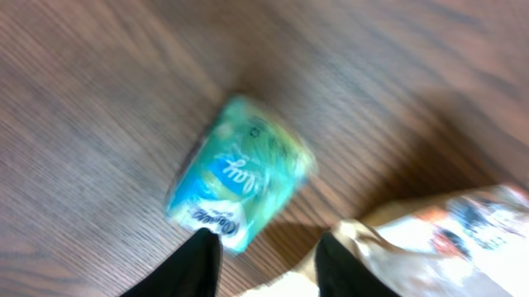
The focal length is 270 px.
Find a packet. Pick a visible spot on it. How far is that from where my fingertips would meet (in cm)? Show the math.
Where the fingertips would meet: pixel (262, 244), depth ≈ 9.5 cm
Packet: pixel (254, 161), depth ≈ 12.8 cm
Forward = object depth - fingertip depth = 12.8 - 9.5 = 3.3 cm
Right of the fingertips ≈ -0.5 cm
Down from the fingertips ≈ -2.8 cm
Straight-line distance = √(forward² + right² + down²) = √(3.3² + (-0.5)² + (-2.8)²) = 4.4 cm
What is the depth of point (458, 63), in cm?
15.0
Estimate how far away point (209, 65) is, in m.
0.143
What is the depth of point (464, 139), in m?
0.164
